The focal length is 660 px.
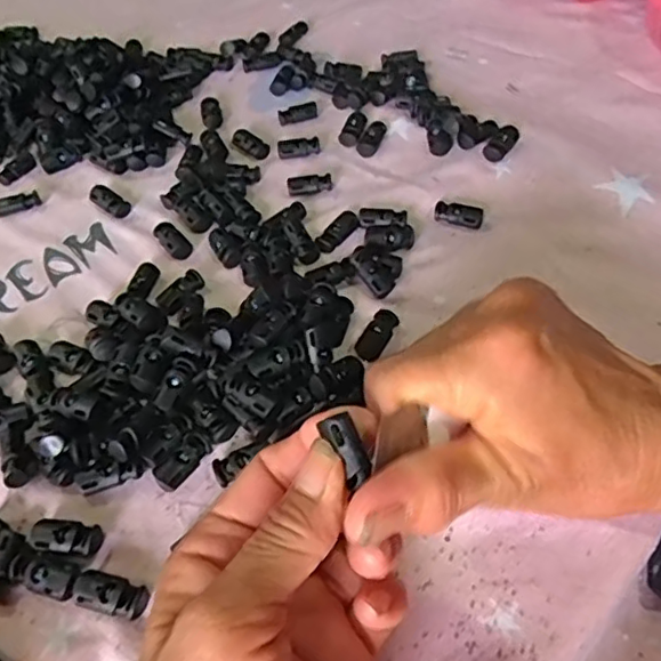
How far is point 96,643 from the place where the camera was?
25.0cm

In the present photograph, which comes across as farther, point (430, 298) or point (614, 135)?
point (614, 135)

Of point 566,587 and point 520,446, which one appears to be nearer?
point 520,446

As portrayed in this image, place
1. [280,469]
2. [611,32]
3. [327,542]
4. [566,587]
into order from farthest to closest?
[611,32] → [566,587] → [280,469] → [327,542]

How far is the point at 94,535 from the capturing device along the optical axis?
0.900 ft

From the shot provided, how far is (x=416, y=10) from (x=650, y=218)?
282mm

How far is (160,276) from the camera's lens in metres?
0.373

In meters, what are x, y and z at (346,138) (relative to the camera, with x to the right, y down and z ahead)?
(0.010, -0.126, 0.433)

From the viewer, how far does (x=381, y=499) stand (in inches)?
7.36

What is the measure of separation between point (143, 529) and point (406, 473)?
5.55 inches

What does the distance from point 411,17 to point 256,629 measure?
0.494m

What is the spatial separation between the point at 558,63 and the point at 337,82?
15.8cm

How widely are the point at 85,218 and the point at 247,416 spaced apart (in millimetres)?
191

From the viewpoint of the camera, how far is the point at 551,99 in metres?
0.445

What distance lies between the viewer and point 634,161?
39.8 cm

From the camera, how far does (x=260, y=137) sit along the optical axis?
0.441 m

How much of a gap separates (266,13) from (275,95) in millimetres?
122

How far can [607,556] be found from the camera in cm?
26.0

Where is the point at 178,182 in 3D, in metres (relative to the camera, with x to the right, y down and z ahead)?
(-0.097, -0.095, 0.419)

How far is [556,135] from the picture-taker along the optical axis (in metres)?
0.418

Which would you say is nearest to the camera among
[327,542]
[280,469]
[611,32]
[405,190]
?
[327,542]

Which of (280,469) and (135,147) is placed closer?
(280,469)

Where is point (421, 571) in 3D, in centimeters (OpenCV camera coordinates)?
(3.6, 9.5, 26.1)
